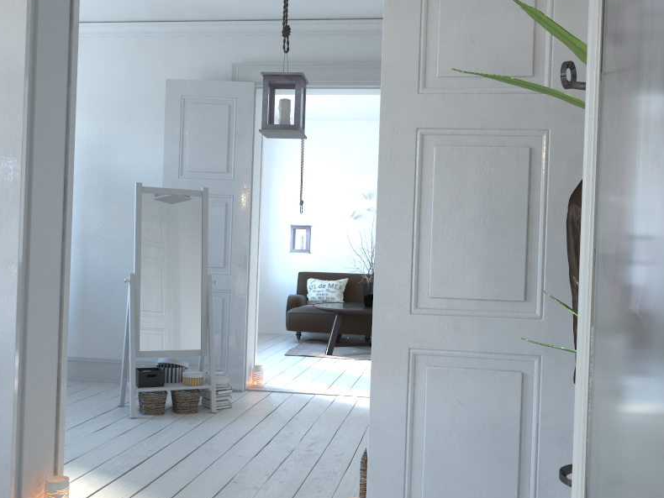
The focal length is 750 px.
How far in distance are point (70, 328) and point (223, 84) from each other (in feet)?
7.51

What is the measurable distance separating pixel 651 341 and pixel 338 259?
276 inches

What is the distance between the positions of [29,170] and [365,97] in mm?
5883

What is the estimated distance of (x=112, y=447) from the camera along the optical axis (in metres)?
3.97

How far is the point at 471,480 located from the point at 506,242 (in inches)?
30.5

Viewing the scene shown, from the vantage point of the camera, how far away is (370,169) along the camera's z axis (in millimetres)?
9589

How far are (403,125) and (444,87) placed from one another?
0.18m

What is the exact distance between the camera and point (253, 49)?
5742 millimetres

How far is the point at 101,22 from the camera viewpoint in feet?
19.2

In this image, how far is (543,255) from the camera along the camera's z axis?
2.36 meters

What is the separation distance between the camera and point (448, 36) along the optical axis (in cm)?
241

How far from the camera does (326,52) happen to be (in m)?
5.65

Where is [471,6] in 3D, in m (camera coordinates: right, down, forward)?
(0.45, -0.78, 2.40)

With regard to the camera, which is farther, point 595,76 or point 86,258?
point 86,258

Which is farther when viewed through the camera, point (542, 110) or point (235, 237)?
point (235, 237)

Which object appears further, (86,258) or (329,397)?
(86,258)

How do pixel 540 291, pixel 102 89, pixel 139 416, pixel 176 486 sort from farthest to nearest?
pixel 102 89 → pixel 139 416 → pixel 176 486 → pixel 540 291

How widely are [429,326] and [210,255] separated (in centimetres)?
345

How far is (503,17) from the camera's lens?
2389 mm

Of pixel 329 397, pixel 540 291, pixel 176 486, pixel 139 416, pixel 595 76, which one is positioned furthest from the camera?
pixel 329 397

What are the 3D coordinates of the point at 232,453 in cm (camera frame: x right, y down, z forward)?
(-52, 108, 392)

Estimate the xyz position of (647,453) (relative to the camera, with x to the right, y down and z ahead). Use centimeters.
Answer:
(112, 73, 262)

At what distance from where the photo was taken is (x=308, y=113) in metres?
9.32
